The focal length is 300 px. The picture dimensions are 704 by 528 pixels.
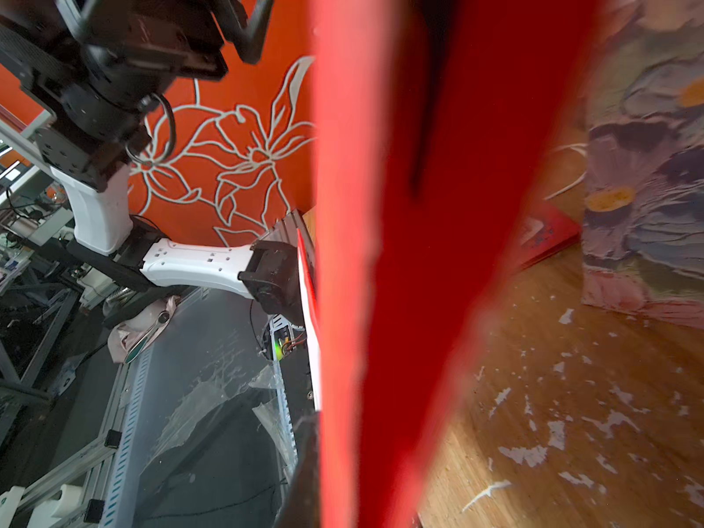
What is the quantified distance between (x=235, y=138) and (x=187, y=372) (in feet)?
1.520

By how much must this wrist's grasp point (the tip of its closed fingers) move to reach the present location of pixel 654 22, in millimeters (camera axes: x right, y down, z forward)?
(153, -158, 57)

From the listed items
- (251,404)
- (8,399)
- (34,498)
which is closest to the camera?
(251,404)

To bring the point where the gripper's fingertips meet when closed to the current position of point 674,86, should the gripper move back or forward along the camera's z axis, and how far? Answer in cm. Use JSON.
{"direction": "forward", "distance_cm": 7.4}

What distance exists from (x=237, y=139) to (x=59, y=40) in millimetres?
400

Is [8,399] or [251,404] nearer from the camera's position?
[251,404]

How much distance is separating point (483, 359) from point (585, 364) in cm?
8.9

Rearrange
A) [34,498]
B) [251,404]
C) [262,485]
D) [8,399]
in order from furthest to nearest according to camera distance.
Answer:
1. [8,399]
2. [34,498]
3. [251,404]
4. [262,485]

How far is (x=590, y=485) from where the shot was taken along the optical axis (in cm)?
26.1

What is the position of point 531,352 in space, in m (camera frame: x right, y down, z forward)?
(0.189, 0.087, 0.333)

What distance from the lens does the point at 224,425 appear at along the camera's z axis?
462 mm

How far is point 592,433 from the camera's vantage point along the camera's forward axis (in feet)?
0.912

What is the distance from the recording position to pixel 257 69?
55.4cm

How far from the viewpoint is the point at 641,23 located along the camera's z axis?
154 mm

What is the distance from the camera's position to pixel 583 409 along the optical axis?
289 millimetres

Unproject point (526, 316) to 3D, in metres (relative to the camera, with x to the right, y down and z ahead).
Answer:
(0.197, 0.055, 0.356)

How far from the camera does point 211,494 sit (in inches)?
15.94

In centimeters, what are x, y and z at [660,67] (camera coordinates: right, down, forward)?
(16.0, -9.6, 16.5)

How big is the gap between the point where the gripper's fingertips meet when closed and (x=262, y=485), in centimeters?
37.4

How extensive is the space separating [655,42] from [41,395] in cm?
389.9

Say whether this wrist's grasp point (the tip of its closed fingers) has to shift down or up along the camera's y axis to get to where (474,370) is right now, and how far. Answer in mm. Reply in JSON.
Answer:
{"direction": "down", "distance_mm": 63}

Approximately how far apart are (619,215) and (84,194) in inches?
20.80

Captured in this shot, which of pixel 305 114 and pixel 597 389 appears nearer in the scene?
pixel 597 389

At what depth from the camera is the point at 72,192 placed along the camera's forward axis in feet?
1.068

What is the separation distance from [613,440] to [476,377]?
111 millimetres

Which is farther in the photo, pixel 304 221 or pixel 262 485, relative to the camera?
pixel 304 221

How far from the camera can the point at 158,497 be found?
1.444ft
